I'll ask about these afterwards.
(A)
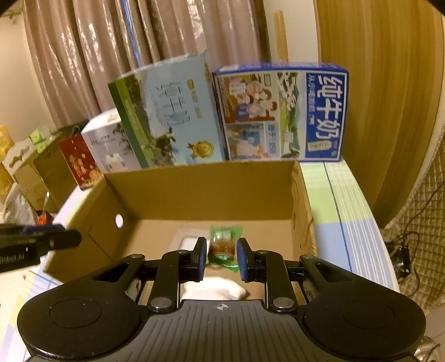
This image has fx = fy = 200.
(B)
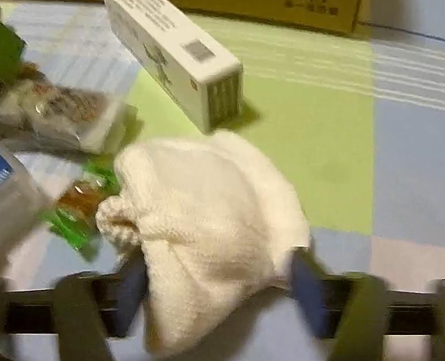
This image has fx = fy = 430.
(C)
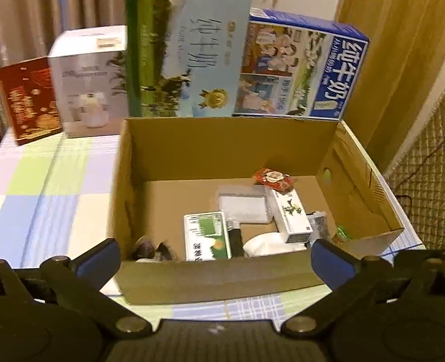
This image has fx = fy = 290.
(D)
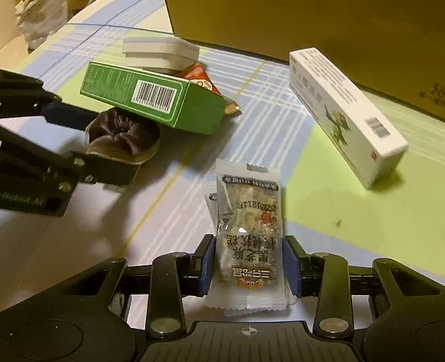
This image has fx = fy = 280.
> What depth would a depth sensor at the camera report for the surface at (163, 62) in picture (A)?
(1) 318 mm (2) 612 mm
(1)
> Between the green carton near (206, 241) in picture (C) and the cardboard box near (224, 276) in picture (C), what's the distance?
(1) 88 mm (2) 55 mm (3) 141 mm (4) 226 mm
(1)
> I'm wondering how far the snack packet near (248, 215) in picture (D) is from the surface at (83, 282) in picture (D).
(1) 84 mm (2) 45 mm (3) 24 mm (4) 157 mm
(1)
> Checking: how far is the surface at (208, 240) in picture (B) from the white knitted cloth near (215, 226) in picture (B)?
5 mm
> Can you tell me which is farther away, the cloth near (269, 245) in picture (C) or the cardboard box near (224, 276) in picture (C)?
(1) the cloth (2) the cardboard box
(1)
